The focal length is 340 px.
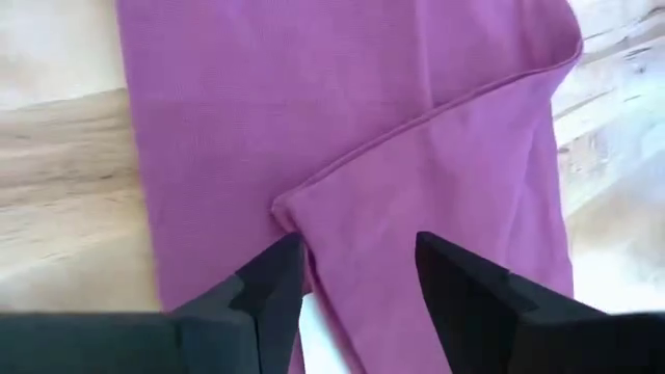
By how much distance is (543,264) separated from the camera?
7.89 inches

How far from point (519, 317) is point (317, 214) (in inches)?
3.29

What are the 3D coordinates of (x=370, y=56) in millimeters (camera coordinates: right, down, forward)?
(15, -59, 147)

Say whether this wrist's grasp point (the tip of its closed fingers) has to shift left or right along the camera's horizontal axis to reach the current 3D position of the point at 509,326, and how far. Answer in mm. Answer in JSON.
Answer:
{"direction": "right", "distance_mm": 22}

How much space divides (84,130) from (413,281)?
0.451ft

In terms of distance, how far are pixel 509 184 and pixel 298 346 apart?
138 millimetres

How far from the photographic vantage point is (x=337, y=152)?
140mm

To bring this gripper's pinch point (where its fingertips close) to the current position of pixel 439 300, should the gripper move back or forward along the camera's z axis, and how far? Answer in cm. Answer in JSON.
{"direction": "back", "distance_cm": 2.1}

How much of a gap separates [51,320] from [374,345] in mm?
131

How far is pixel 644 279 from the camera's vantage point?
0.265 m

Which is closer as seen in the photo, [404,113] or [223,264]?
[223,264]

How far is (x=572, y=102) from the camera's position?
0.735 feet

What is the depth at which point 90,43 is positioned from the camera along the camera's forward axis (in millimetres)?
102

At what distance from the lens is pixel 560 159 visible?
21.5 centimetres

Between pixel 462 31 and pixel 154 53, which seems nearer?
pixel 154 53

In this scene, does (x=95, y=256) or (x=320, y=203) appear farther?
(x=320, y=203)

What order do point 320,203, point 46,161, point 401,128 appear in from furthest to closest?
point 401,128 > point 320,203 > point 46,161

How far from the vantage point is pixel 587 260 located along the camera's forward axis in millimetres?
227

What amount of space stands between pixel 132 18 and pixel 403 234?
0.130 meters

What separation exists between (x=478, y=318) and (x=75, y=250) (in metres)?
0.112

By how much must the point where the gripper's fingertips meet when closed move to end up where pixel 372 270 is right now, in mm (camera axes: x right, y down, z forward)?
(6, 15, 34)

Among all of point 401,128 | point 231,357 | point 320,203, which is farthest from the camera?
point 401,128

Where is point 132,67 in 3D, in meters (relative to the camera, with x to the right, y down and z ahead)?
(-0.065, -0.039, 0.106)

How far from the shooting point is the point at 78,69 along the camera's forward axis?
0.100m

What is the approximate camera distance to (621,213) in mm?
251

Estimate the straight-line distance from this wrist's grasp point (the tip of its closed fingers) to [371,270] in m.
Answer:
0.038

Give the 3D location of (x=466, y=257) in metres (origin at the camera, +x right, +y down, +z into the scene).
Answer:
(0.033, 0.017, 0.085)
